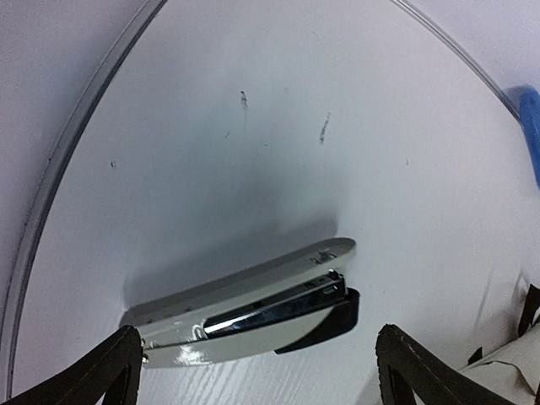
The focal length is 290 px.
Query: If I drew a straight line from point (319, 313) to point (294, 229), how long would it be?
Options: 1 inch | 2 inches
Result: 2 inches
Query: What's the range from the camera to point (294, 229)?
Options: 8 inches | 17 inches | 4 inches
Result: 8 inches
Query: is the camera less than 18 inches away from point (229, 39)
Options: No | Yes
Result: Yes
Query: Could you estimate how far point (287, 49) is from the camera?
Options: 17 inches | 8 inches
Result: 8 inches
Query: Distance, point (287, 49) to point (507, 213)?
Options: 13 inches | 8 inches
Result: 13 inches
Query: Estimate depth: point (369, 148).
Options: 8 inches | 2 inches | 5 inches
Result: 8 inches
Query: In this picture, how far from the camera is point (273, 46)?
Options: 4 inches | 8 inches | 14 inches
Result: 8 inches
Query: nearer the camera? point (507, 213) or point (319, 313)
Options: point (319, 313) | point (507, 213)
Result: point (319, 313)
